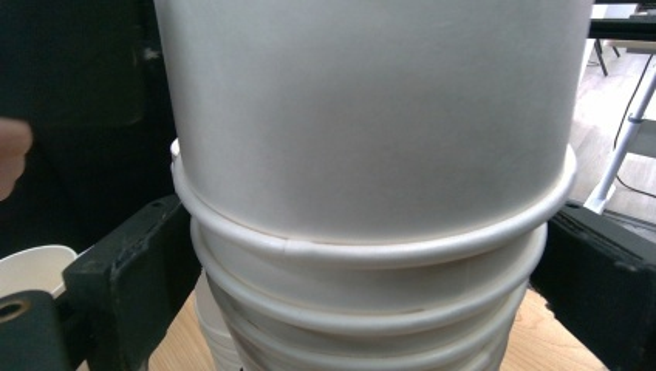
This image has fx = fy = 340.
**Question:** What's the distance from my viewpoint to point 389,36 (centimeters)? Answer in JSON.
**Answer:** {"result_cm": 4.1}

**Question:** Range to point 231,291 (centimeters)? Answer in JSON.
**Answer:** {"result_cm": 6.4}

**Question:** From the viewpoint of this shot, is point 636,149 under 60 centimetres away? Answer in JSON.
**Answer:** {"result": false}

**Question:** Tell me which of point 653,201 and point 115,170 sits nearer to the lens. Answer in JSON.
**Answer:** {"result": "point 115,170"}

**Question:** Point 480,260 to point 115,170, how far (centimeters)? Answer in JSON.
**Answer:** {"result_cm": 127.0}

**Question:** Estimate the distance that separates point 636,149 and point 389,36. [centimeters] Answer in JSON.
**Answer:** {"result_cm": 176.3}

**Question:** From where this photo was taken, how far away is point 480,260 (centimeters)? Answer in JSON.
**Answer:** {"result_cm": 5.7}

**Question:** Give me the depth of point 127,181. [centimeters] Answer in JSON.
**Answer:** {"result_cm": 113.7}

